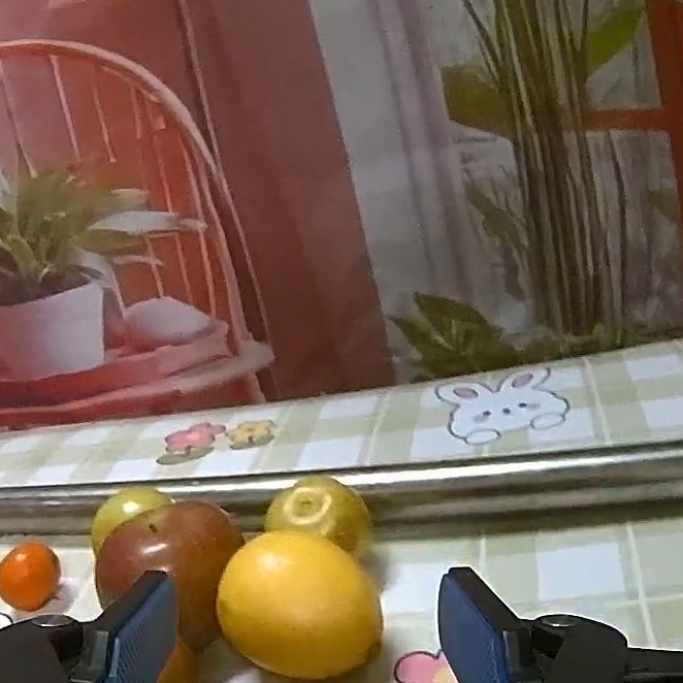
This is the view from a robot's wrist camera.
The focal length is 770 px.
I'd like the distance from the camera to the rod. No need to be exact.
approximately 13 inches

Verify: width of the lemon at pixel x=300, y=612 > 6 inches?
no

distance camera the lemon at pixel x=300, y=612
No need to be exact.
approximately 10 inches

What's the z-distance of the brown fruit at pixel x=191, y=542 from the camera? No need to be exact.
approximately 12 inches

